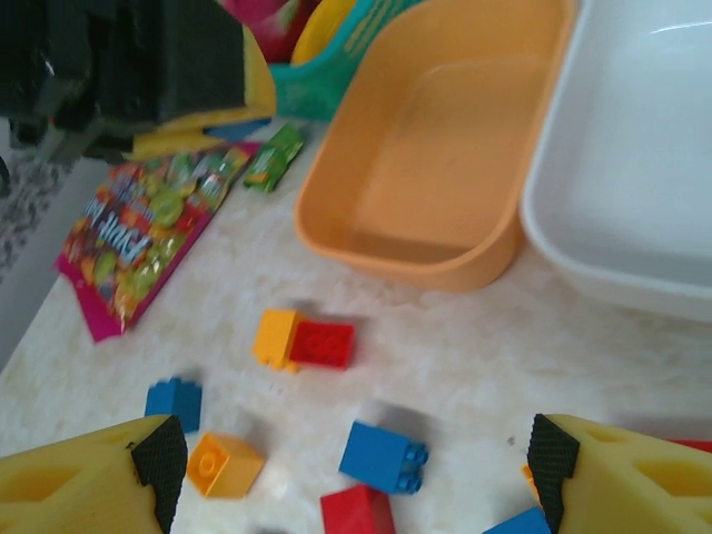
the blue lego seen at (382,458) distance from lens	0.254 meters
the blue lego seen at (382,458) physical width	0.032 meters
est. length of the blue lego seen at (382,458)	0.049 meters
straight-line distance the blue lego seen at (382,458) to the red lego seen at (354,511)	0.033 meters
the red lego seen at (354,511) depth (from camera)	0.249 meters
